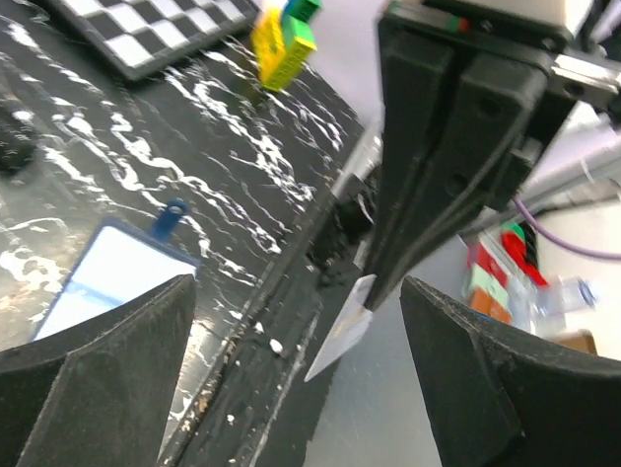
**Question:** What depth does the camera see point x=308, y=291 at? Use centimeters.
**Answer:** 49

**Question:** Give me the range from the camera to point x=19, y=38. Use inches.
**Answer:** 15

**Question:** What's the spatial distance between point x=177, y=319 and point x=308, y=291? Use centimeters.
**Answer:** 37

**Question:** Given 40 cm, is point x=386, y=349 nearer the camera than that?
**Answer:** No

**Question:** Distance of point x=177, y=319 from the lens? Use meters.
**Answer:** 0.13

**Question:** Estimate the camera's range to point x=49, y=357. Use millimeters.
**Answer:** 68

